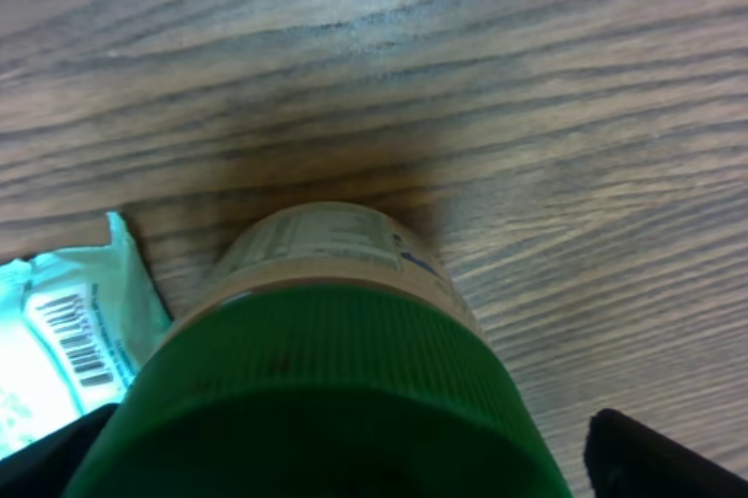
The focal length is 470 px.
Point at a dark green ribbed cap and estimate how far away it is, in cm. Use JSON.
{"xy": [321, 408], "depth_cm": 5.3}
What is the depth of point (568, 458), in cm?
15.6
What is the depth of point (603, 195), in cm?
12.8
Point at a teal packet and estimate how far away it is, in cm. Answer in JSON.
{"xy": [28, 349], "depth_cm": 11.3}
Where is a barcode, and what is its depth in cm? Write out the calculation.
Pixel: (64, 312)
Edge pixels: (58, 298), (101, 384)
Apparent span = sqrt((101 - 58)**2 + (384 - 298)**2) = 96 px
Actual span ~ 2.3 cm
Distance from the camera = focal length * actual span / apparent span = 470 * 2.3 / 96 = 11.3 cm
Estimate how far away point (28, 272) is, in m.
0.121
